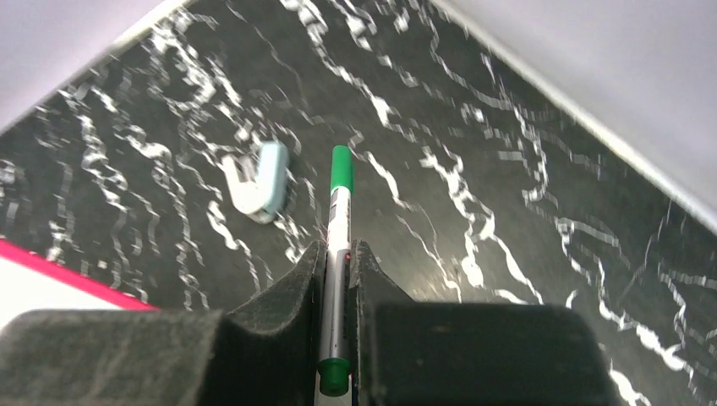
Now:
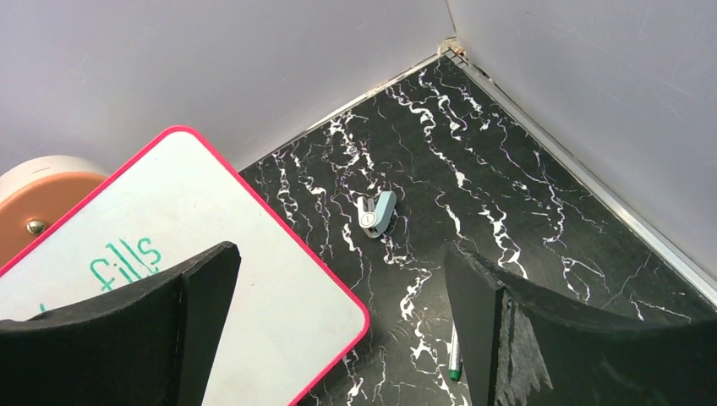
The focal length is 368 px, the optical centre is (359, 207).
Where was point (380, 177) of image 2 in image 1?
[255, 118]
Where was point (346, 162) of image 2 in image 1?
[192, 97]
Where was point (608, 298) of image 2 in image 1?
[629, 276]
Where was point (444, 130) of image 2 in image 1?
[340, 33]
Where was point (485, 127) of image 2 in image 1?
[403, 23]
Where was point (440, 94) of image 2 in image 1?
out of view
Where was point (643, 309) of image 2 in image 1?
[678, 286]
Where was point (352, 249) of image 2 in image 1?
[231, 245]
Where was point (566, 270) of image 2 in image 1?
[564, 240]
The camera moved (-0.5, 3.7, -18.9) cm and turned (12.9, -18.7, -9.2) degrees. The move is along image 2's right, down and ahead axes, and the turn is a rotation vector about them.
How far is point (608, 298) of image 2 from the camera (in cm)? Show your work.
In image 1: (629, 276)
Lens distortion: small
With the camera's turn undone = (629, 276) rotated by (-12.9, 18.7, 9.2) degrees = (903, 501)
Shift in x = 903 − 608 = 295 px
Pixels from centre = 903 − 359 = 544 px
Depth = (focal length × move right − pixels from centre × move ahead) / shift = (368 × (-0.5) − 544 × (-18.9)) / 295 = (-184 − (-10281.6)) / 295 = 10097.6 / 295 = 34.2 cm
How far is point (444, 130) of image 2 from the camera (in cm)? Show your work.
In image 1: (340, 33)
Lens distortion: small
With the camera's turn undone = (340, 33) rotated by (-12.9, 18.7, 9.2) degrees = (481, 130)
Shift in x = 481 − 444 = 37 px
Pixels from centre = 481 − 359 = 122 px
Depth = (focal length × move right − pixels from centre × move ahead) / shift = (368 × (-0.5) − 122 × (-18.9)) / 37 = (-184 − (-2305.8)) / 37 = 2121.8 / 37 = 57.3 cm
